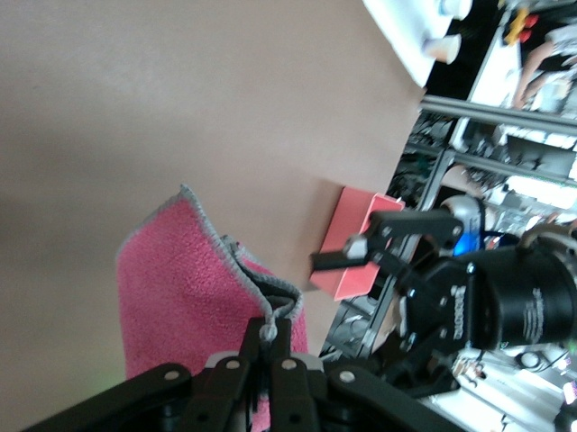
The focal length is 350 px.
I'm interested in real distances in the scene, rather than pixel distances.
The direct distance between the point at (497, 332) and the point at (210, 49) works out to 20.7 in.
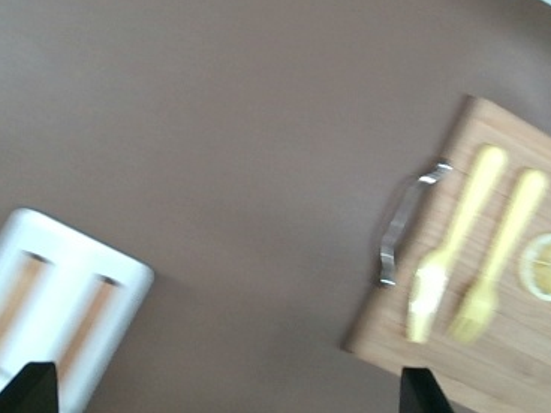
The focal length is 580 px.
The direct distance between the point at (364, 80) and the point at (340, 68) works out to 0.9 in.
